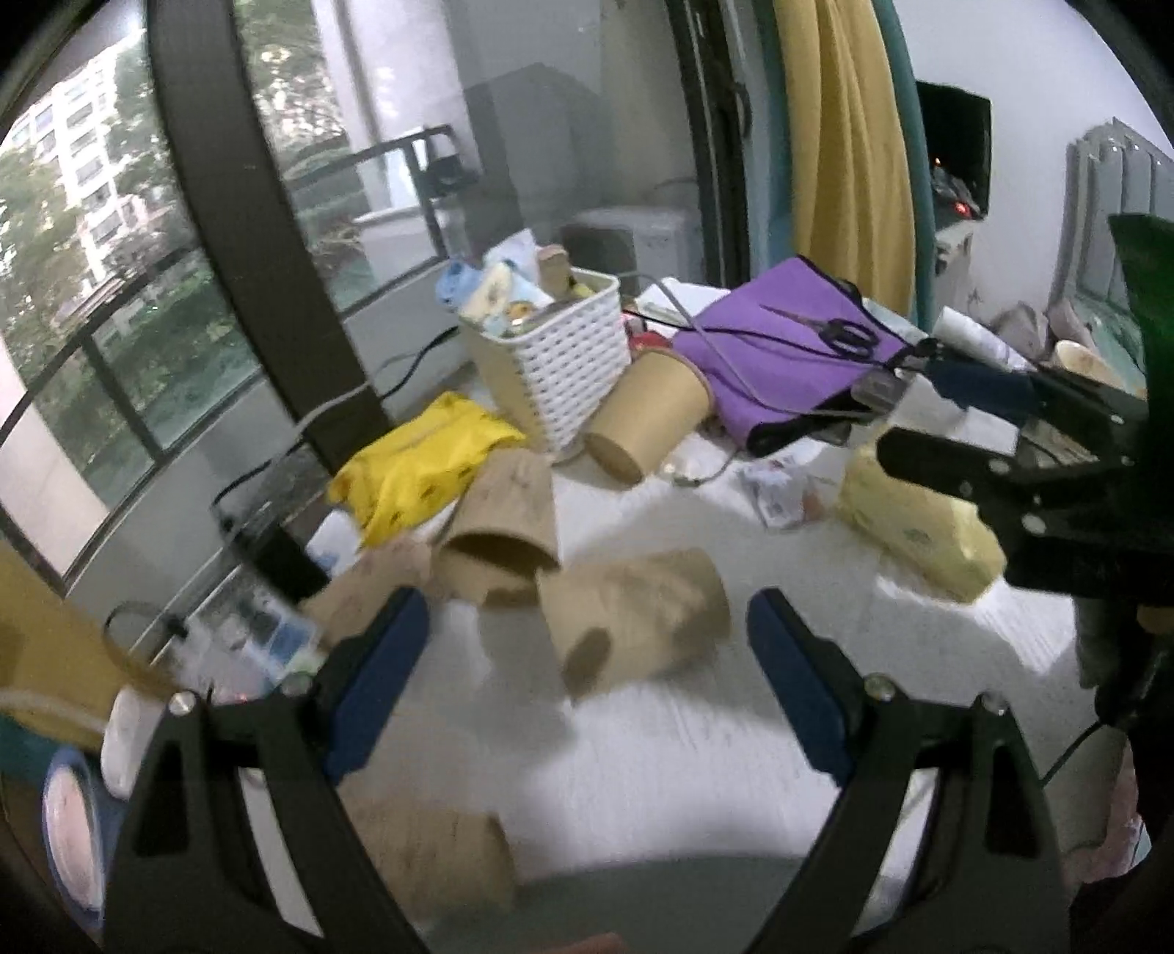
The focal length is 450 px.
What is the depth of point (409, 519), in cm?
26.4
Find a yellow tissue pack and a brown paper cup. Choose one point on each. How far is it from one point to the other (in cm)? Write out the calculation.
Yellow tissue pack: pixel (417, 468), depth ≈ 26.6 cm
Brown paper cup: pixel (662, 395), depth ≈ 28.8 cm
Offset in the image plane ≈ 16.1 cm
Depth offset = 28.8 - 26.6 = 2.2 cm
Straight-line distance = sqrt(offset in the image plane^2 + depth offset^2) = sqrt(16.1^2 + 2.2^2) = 16.2 cm
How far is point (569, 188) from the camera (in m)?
0.559
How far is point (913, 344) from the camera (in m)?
0.316
